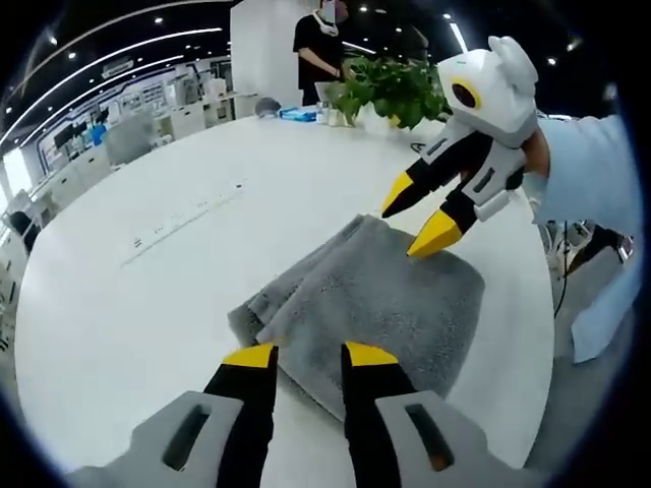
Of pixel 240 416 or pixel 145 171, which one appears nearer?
pixel 240 416

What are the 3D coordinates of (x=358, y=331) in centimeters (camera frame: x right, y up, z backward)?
(2.7, -5.9, -14.3)

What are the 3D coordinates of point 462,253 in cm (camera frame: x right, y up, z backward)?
(20.3, -0.7, -26.0)

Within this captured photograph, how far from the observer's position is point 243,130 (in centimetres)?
64.5

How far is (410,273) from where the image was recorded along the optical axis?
173 millimetres

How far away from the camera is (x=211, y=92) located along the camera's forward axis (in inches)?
89.34

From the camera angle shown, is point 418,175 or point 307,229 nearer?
point 418,175

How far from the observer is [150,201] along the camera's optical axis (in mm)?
328

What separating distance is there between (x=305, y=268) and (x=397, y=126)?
0.612m

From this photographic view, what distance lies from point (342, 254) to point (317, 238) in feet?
0.271

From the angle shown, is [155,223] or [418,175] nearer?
[418,175]

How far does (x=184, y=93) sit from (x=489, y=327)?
392.0cm

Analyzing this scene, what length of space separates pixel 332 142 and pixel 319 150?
0.084m

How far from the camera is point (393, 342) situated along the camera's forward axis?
0.136 meters

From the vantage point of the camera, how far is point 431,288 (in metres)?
0.160

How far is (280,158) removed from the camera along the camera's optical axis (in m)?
0.449

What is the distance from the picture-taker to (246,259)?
0.237m
